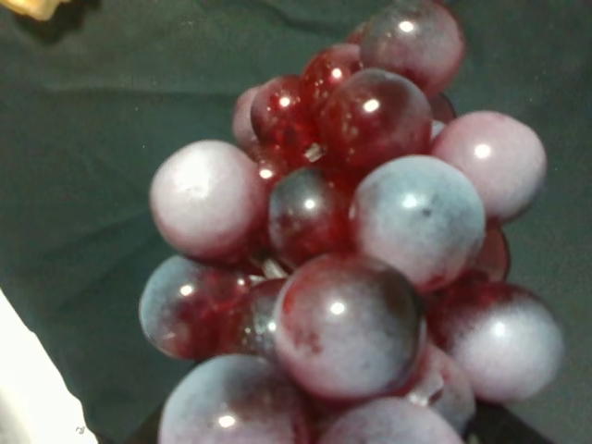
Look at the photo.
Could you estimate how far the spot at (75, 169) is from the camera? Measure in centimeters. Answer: 36.5 cm
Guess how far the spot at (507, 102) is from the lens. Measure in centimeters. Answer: 34.7 cm
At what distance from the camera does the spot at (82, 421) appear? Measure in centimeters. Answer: 36.3 cm
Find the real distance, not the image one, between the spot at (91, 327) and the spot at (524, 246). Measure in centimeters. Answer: 27.4 cm
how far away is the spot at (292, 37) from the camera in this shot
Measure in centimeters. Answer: 35.7 cm
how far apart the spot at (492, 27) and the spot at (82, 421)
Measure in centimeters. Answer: 35.6 cm
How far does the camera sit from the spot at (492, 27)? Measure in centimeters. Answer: 34.9 cm
